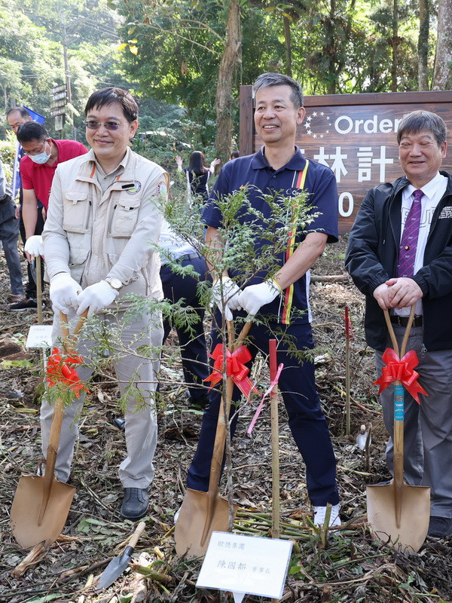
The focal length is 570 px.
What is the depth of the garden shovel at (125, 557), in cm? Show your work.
Opposite edges: (145, 523), (96, 588)
True size ~ 33.1 cm
Size in pixels = sqrt((145 - 96)**2 + (588 - 523)**2) = 81 px
Distance from the camera = focal length * true size / size in pixels = 570 * 33.1 / 81 = 232.9 cm
